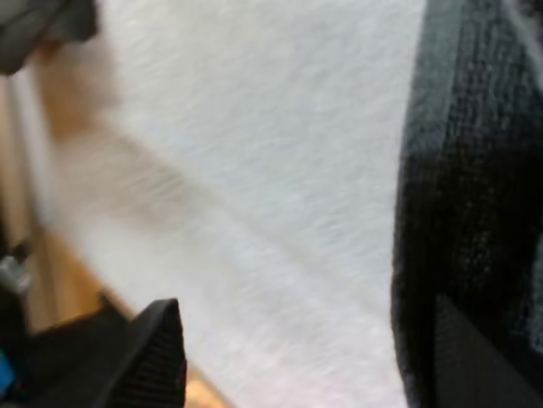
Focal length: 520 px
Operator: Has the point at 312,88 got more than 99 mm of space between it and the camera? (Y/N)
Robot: Y
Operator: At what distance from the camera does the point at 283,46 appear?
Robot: I'd estimate 222 mm.
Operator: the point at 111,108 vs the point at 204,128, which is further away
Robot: It would be the point at 111,108.
